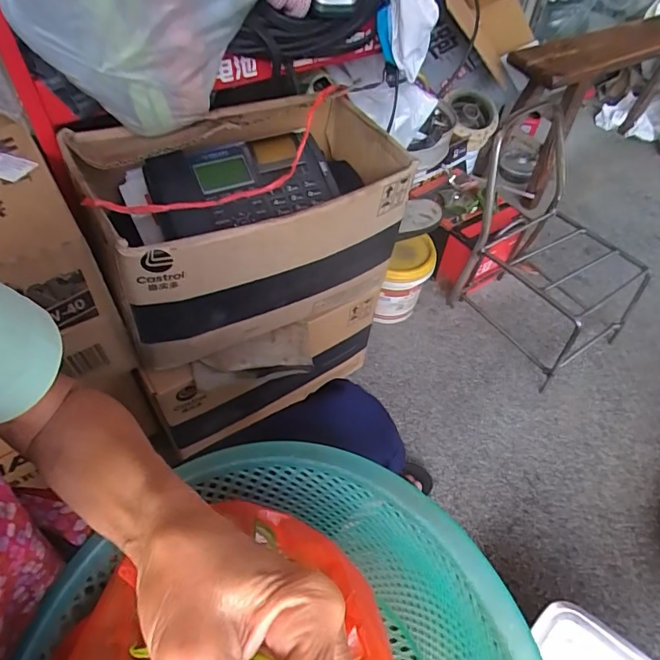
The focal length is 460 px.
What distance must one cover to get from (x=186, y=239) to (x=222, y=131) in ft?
0.60

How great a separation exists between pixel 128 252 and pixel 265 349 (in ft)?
0.85

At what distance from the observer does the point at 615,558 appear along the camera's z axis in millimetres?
758

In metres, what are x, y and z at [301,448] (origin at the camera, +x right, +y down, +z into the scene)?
(-0.022, 0.090, 0.354)

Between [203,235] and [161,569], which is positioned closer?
[161,569]

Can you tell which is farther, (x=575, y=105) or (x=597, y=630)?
(x=575, y=105)

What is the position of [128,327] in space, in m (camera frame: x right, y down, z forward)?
(-0.256, -0.004, 0.588)

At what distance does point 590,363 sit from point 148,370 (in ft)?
2.94

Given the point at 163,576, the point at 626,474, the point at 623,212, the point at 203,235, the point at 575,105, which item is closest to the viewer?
the point at 163,576

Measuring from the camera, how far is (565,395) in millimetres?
954

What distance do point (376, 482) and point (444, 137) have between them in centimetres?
88.6

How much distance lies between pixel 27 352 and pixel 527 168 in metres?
1.46

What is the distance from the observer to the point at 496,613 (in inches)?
10.32

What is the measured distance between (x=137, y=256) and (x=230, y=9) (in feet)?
0.91

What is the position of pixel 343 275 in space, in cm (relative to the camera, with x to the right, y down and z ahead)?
(2.0, -8.0, 68.3)

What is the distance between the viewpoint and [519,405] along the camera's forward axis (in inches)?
36.63

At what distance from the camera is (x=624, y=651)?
0.54 metres

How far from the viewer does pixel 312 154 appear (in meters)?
0.65

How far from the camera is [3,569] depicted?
270 millimetres

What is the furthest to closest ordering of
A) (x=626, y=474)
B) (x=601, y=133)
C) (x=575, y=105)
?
(x=601, y=133)
(x=575, y=105)
(x=626, y=474)

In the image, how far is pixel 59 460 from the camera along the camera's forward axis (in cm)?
30.5

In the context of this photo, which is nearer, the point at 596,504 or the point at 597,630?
the point at 597,630

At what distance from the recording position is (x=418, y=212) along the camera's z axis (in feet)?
3.32
